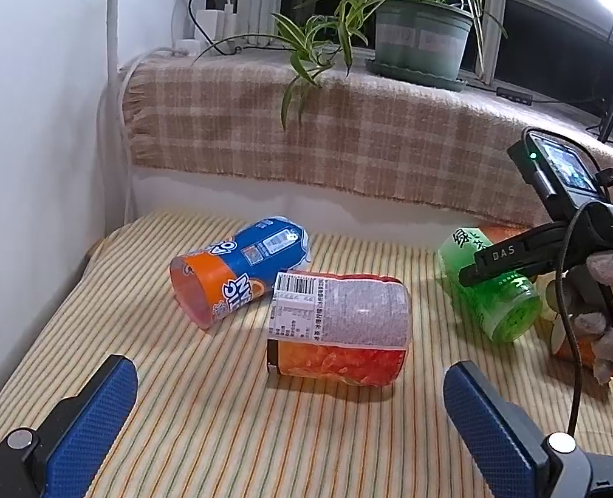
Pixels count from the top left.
- nearest pick (the spot at (386, 61), the spot at (70, 139)): the spot at (70, 139)
- estimated depth of the spot at (431, 288): 0.400m
- closest between the spot at (129, 30) and the spot at (241, 424): the spot at (241, 424)
- the spot at (289, 169) z-depth: 0.437m
- the spot at (249, 319) camera depth: 0.332m
